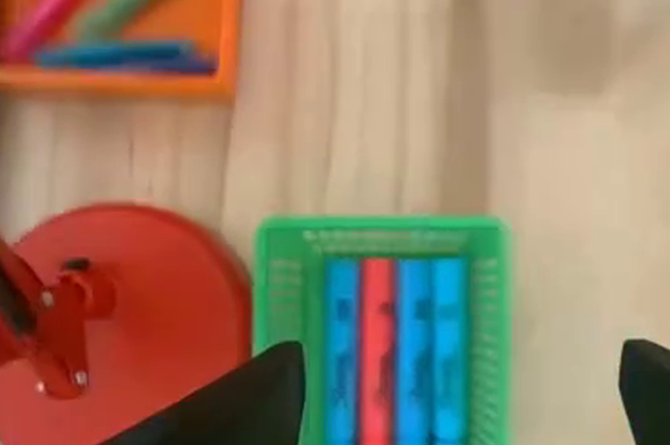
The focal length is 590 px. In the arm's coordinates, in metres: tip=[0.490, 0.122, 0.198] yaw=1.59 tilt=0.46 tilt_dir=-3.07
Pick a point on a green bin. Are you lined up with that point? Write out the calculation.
Green bin: pixel (486, 389)
Where the gripper would land: (447, 347)
Offset right in the picture: about 0.018 m
Offset up in the picture: about -0.019 m
Picture right, in the arm's axes = (cos(yaw), sin(yaw)) = (cos(1.59), sin(1.59)) = (-0.019, 1.000)
Picture up, in the arm's axes = (-sin(yaw), cos(yaw)) = (-1.000, -0.019)
Move = offset right * picture right + offset up * picture up = 0.018 * (-0.019, 1.000) + (-0.019) * (-1.000, -0.019) = (0.019, 0.018) m
New position = tip + move = (0.490, 0.122) + (0.019, 0.018) = (0.509, 0.140) m
Distance to move = sqrt(0.019^2 + 0.018^2) = 0.026 m
Lined up (within 0.02 m)? 0.026 >= 0.02, so no
